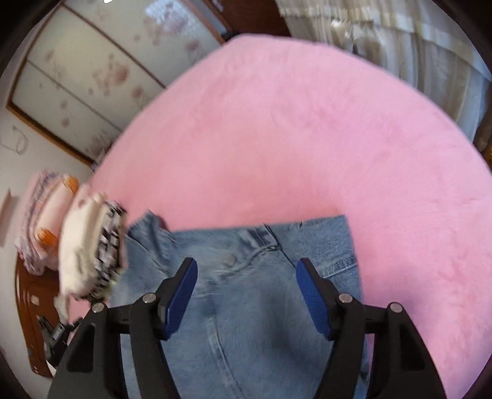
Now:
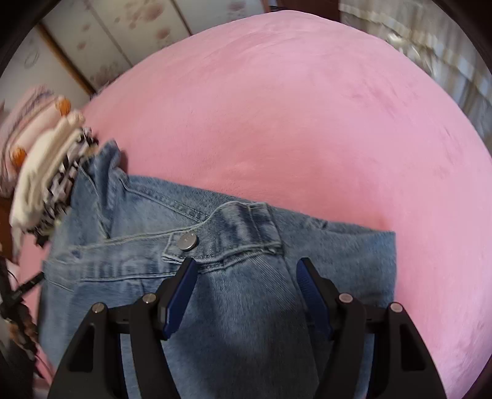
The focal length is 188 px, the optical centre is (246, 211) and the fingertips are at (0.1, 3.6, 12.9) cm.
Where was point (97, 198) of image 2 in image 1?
[150, 254]
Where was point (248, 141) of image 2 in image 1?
[245, 187]
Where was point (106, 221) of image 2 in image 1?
[165, 268]
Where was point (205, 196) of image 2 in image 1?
[230, 231]
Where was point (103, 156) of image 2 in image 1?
[147, 223]
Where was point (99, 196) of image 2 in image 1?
[153, 252]
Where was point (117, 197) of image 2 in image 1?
[171, 249]
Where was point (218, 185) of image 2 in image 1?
[236, 222]
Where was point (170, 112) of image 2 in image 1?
[182, 176]
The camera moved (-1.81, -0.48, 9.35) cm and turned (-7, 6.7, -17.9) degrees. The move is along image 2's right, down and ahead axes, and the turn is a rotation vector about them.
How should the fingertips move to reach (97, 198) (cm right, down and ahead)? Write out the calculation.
Match in image 1: (150, 254)
Lens distortion: too large to triangulate
Estimated depth ≈ 17.7 cm
Right of the camera ≈ -18.3 cm
Down from the camera ≈ -1.7 cm
Offset = (right, down, depth) − fingertips = (-18.3, -1.7, 17.7) − (0.1, 3.6, 12.9) = (-18.4, -5.3, 4.8) cm
Is that point where the fingertips would close? no
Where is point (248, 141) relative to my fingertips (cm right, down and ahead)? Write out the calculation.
Match in image 1: (245, 187)
Lens distortion: too large to triangulate
Estimated depth ≈ 16.4 cm
Right of the camera ≈ 0.1 cm
Down from the camera ≈ -6.4 cm
Offset = (right, down, depth) − fingertips = (0.1, -6.4, 16.4) − (0.1, 3.6, 12.9) = (0.0, -10.0, 3.5) cm
Is that point where the fingertips would close? no
